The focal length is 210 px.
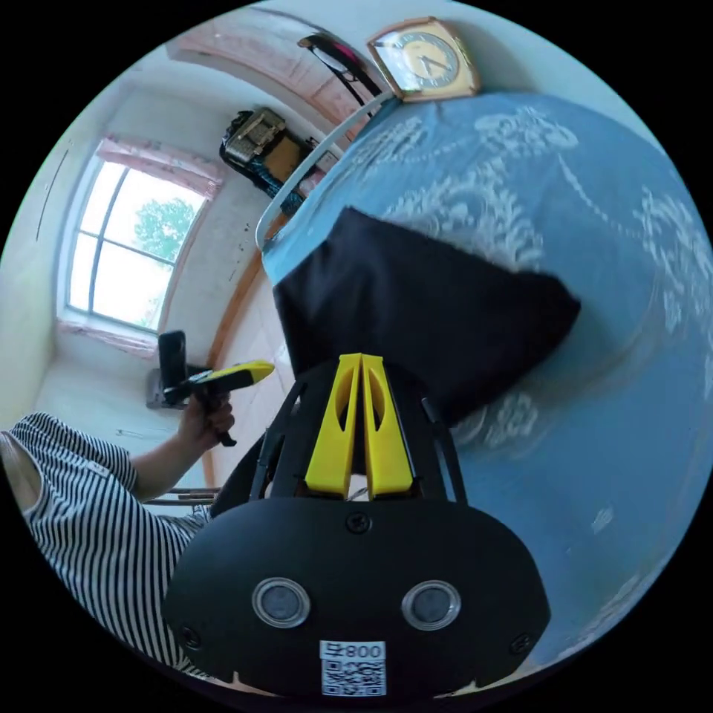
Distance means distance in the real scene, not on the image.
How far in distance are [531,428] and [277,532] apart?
220 mm

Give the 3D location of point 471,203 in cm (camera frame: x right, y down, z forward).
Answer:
(19.5, -27.8, 27.3)

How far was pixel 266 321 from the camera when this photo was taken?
232.1 cm

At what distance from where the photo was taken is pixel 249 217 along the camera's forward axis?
7.601ft

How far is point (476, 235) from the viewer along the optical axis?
0.262m

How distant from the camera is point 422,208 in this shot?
1.115ft

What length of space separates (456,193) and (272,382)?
199.0 cm

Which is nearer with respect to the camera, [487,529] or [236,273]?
[487,529]

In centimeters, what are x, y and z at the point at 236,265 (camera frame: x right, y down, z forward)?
(-187.8, -147.9, 267.7)

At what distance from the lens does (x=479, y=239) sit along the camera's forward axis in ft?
0.844

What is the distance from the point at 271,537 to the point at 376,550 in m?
0.027

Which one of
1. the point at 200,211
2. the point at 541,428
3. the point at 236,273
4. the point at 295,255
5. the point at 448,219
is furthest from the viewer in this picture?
the point at 236,273

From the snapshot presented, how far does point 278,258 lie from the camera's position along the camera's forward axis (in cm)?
71.2

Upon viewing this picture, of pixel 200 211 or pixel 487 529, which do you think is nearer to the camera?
pixel 487 529

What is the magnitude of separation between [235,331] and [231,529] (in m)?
3.528

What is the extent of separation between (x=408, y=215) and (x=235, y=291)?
3.394m

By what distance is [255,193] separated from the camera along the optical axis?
211.2cm

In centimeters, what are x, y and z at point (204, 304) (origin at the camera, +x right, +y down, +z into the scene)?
(-249.2, -93.9, 275.3)

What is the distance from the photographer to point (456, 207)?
0.292 m

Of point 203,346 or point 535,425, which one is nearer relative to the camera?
point 535,425

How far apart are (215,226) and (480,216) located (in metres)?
3.338

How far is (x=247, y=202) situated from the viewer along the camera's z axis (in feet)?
7.037

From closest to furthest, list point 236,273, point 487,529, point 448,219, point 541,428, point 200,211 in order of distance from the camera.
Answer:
1. point 487,529
2. point 541,428
3. point 448,219
4. point 200,211
5. point 236,273
